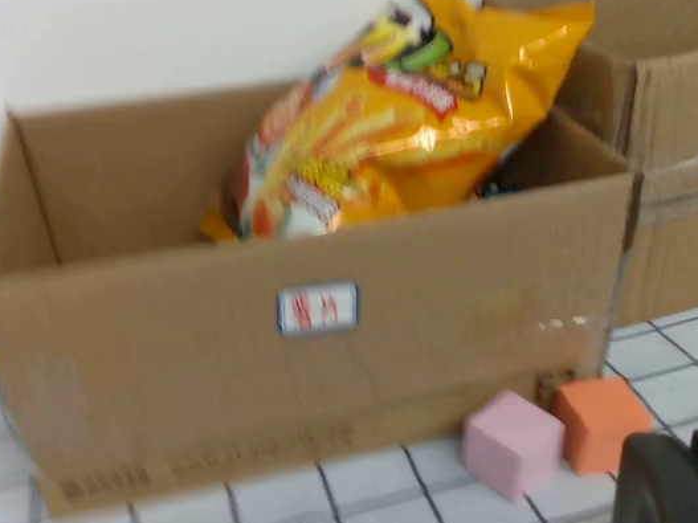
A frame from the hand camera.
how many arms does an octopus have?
an octopus has eight arms.
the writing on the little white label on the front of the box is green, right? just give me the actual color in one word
red
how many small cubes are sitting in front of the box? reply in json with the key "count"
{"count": 2}
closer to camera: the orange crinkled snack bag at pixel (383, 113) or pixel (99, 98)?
the orange crinkled snack bag at pixel (383, 113)
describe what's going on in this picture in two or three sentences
an open box with a small red-and-white label sits on a white surface with dark grid lines, and a shiny snack bag is sticking out of it. some small colored cubes rest in front of it, and part of another box shows at the right. the shot is a bit blurry, with a dark shape poking in at the lower right.
